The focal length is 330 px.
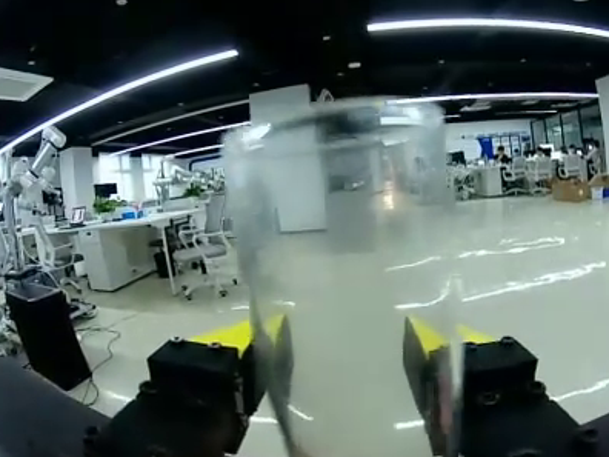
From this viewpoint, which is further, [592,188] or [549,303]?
[592,188]

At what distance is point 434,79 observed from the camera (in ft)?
14.459

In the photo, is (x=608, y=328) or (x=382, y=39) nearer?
(x=608, y=328)

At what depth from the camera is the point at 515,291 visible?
1.989 metres

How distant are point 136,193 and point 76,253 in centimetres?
224.3

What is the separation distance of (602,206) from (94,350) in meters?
6.418

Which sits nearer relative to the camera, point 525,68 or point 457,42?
point 457,42

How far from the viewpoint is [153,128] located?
16.975 ft

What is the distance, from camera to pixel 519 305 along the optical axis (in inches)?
70.98

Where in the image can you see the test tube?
(343, 243)

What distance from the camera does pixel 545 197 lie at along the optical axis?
187.10 inches

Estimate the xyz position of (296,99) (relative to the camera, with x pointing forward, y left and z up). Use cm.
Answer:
(470.6, 16.7, 196.3)

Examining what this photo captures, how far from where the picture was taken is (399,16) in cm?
290.8

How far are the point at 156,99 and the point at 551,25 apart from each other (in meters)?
5.810

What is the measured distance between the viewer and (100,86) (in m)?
3.572

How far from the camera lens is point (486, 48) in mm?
3617

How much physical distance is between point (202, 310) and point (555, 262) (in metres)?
3.116

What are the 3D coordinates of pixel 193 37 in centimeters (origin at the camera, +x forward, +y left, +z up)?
(299.2, 130.9, 204.1)
